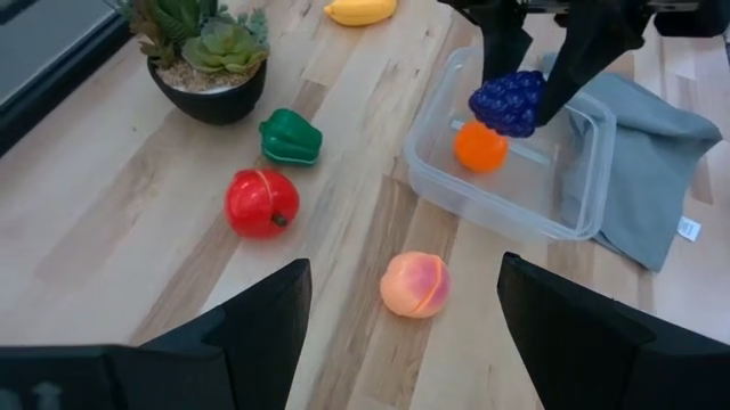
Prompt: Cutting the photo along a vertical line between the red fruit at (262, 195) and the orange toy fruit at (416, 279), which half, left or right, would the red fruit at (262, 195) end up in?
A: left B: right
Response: A

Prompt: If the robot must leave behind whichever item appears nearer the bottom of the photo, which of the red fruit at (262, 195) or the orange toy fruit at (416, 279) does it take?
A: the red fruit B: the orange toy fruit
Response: A

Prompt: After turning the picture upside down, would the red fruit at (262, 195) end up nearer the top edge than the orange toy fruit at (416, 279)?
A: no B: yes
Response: A

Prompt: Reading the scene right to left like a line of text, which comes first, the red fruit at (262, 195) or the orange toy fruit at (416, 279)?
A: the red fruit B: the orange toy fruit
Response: B

